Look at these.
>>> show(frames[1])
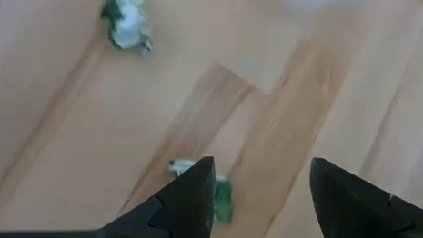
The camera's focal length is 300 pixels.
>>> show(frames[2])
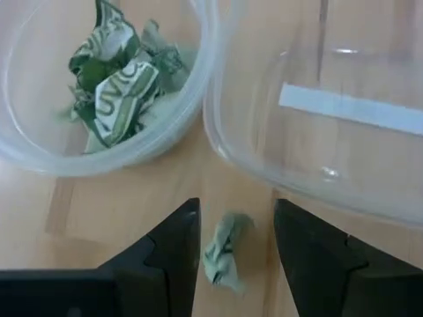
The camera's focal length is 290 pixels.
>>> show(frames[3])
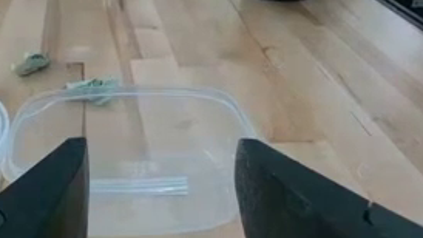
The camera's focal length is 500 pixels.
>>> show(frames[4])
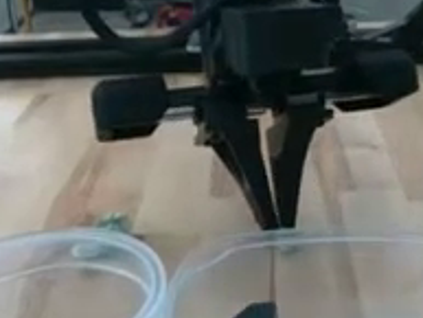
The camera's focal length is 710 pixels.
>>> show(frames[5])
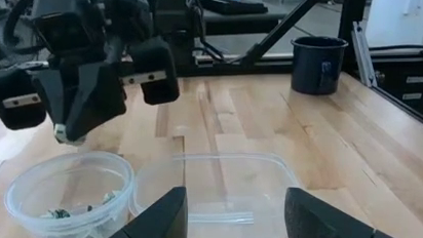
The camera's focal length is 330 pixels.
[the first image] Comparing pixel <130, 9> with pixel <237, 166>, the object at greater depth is pixel <237, 166>.
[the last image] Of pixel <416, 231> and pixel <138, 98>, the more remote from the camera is pixel <138, 98>.
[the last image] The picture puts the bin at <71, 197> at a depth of 0.392 m.
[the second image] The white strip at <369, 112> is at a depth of 0.175 m.
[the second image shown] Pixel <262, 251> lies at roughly 0.165 m from the camera.
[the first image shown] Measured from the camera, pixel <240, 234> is 0.237 m away.
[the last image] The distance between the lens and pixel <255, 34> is 1.150 m.
